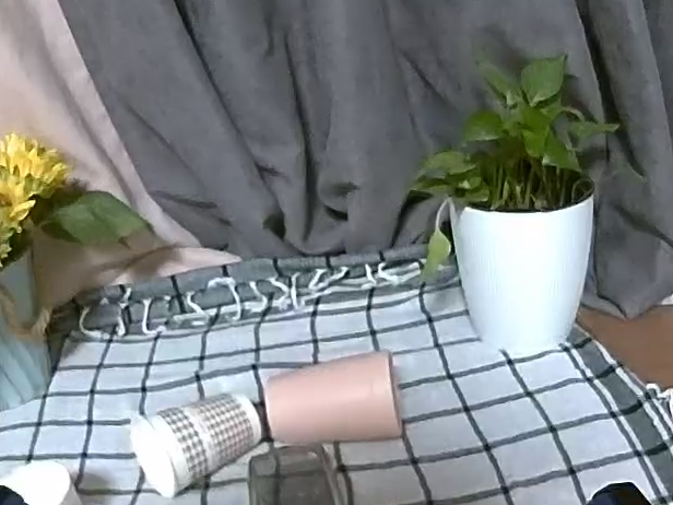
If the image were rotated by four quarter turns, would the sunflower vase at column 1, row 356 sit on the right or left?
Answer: Left
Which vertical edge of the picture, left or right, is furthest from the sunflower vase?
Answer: Right
